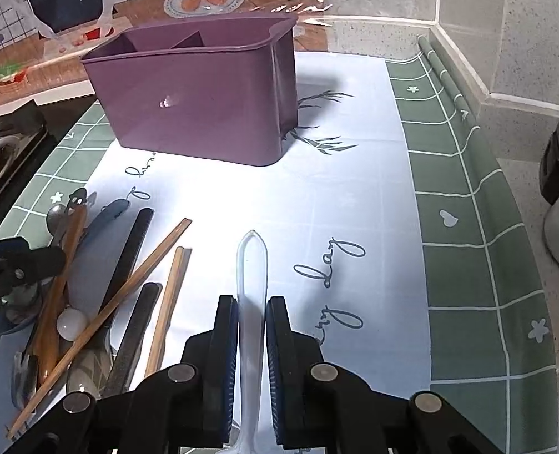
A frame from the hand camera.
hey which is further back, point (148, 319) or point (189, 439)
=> Point (148, 319)
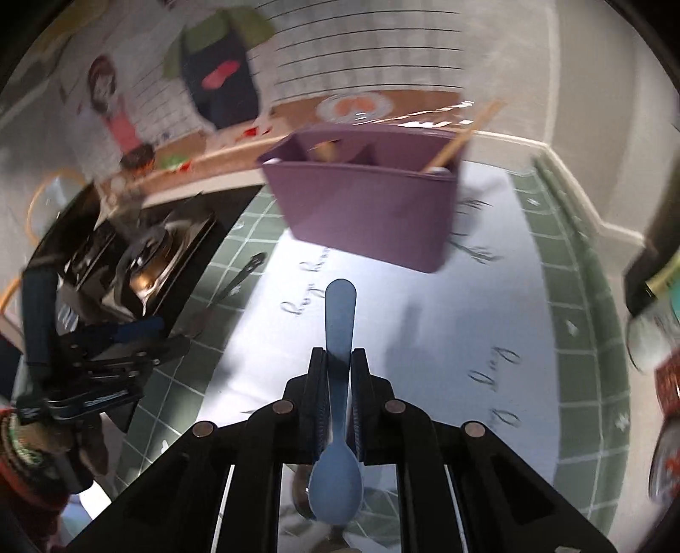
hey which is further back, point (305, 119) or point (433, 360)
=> Point (305, 119)
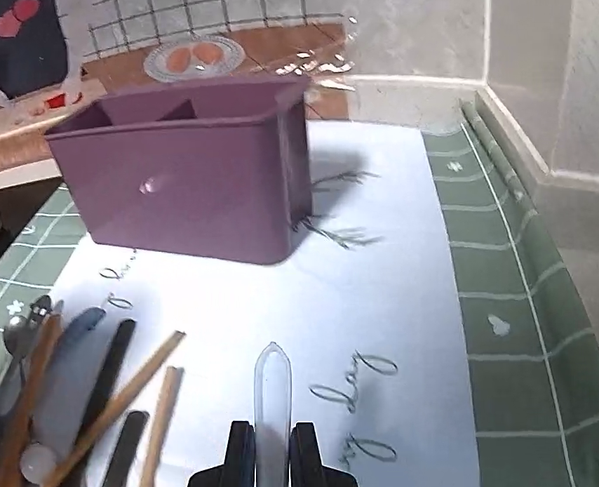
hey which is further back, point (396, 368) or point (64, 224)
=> Point (64, 224)
